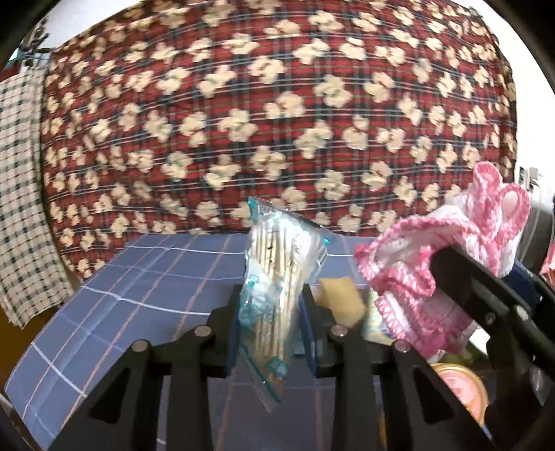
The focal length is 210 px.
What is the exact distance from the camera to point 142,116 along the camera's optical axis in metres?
0.37

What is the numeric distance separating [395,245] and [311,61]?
436 mm

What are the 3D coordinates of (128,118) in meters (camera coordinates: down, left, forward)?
(-0.293, 0.353, 0.372)

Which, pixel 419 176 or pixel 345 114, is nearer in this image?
pixel 345 114

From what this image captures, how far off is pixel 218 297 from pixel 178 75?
471mm

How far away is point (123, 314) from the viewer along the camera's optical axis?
25.9 cm

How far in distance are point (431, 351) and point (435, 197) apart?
1.827 ft

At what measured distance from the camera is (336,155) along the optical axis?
41.0 centimetres

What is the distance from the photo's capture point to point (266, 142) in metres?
0.40

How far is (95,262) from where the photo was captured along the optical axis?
584 mm

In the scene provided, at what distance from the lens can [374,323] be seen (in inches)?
7.51

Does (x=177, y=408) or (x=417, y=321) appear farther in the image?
(x=417, y=321)

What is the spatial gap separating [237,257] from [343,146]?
319 mm

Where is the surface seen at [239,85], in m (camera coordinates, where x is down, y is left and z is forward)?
(-0.307, 0.065, 0.345)

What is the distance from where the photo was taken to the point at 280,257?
0.12 meters

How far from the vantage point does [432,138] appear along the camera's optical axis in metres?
0.37

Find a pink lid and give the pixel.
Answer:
[462, 392]

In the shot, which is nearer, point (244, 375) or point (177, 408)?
point (177, 408)
